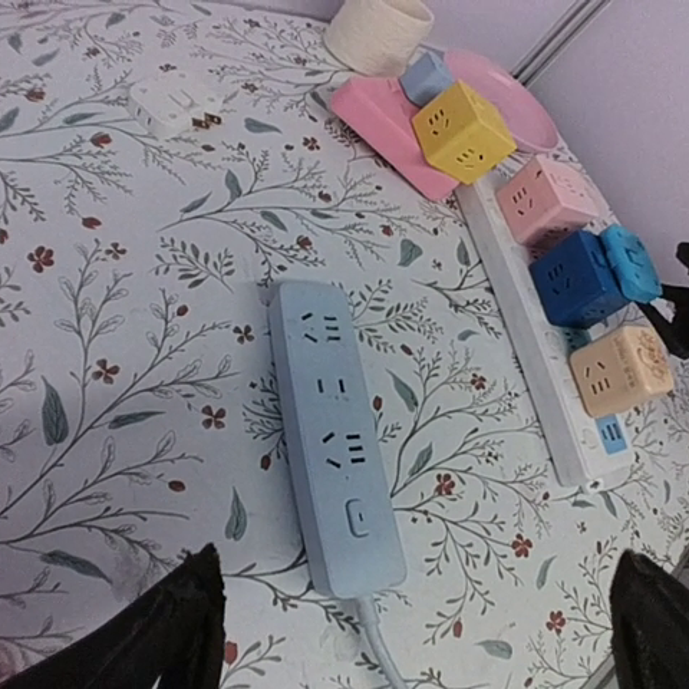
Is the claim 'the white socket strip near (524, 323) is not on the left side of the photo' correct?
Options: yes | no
yes
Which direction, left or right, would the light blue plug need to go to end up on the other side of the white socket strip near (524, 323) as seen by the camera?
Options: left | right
left
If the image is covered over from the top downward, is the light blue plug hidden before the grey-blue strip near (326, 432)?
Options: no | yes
yes
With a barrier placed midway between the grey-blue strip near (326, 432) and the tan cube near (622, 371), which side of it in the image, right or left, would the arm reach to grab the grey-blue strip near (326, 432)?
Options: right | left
left
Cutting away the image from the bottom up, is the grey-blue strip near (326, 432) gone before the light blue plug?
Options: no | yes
yes
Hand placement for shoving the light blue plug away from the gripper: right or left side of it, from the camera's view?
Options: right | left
left
